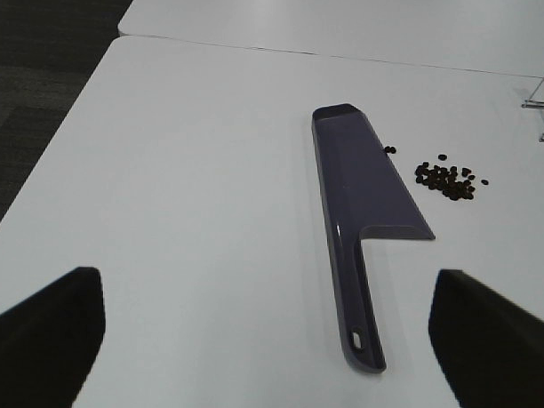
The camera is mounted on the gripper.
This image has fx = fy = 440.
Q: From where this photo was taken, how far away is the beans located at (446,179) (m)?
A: 0.491
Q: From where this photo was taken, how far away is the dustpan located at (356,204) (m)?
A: 0.454
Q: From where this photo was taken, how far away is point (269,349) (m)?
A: 0.357
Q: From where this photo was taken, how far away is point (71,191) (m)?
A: 0.444
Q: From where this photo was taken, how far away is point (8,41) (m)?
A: 1.923
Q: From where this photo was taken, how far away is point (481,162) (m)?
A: 0.512
